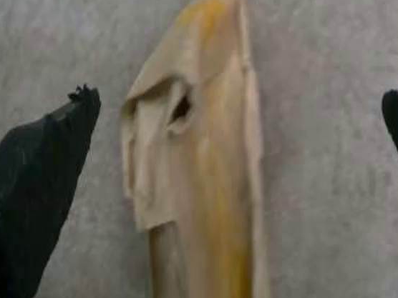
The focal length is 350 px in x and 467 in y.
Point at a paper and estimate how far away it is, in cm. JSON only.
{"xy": [207, 144], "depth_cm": 15.9}
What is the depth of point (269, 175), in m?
0.199
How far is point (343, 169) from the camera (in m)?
0.201
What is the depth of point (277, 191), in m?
0.198
